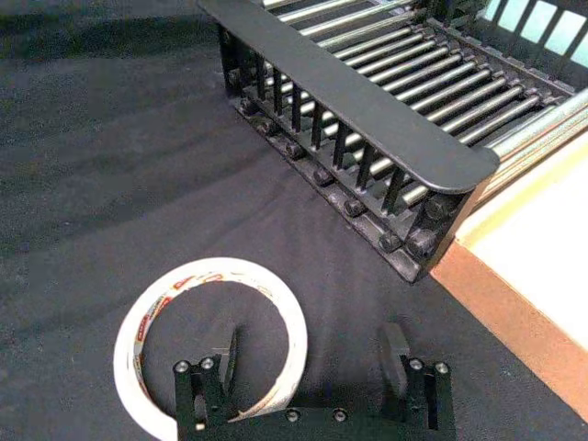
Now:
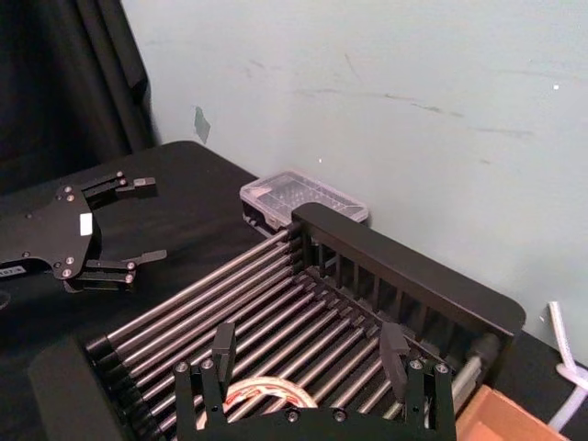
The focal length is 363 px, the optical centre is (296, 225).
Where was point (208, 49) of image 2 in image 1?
out of view
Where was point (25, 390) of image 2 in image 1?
[147, 80]
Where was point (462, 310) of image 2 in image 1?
out of view
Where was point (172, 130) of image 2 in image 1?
out of view
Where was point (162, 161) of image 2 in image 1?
out of view
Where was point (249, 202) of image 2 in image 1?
out of view
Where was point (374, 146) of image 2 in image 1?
out of view
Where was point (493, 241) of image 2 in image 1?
out of view
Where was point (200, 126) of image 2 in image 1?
out of view
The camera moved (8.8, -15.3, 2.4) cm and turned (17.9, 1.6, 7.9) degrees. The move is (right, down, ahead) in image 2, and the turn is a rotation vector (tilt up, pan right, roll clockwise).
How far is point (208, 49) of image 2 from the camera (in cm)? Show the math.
In image 1: out of view, so can't triangulate
Estimated depth ≈ 56.4 cm
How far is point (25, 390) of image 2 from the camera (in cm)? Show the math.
In image 1: (147, 80)
Lens distortion: small
With the camera's turn undone = (147, 80) rotated by (-17.9, -1.6, -7.9) degrees = (135, 220)
Parallax in y = 220 − 390 = -170 px
Pixels from centre = 220 − 225 = -5 px
Depth = (focal length × move down − pixels from centre × move ahead) ÷ parallax = (363 × (-15.3) − (-5) × 2.4) ÷ (-170) = (-5553.9 − (-12)) ÷ (-170) = -5541.9 ÷ (-170) = 32.6 cm
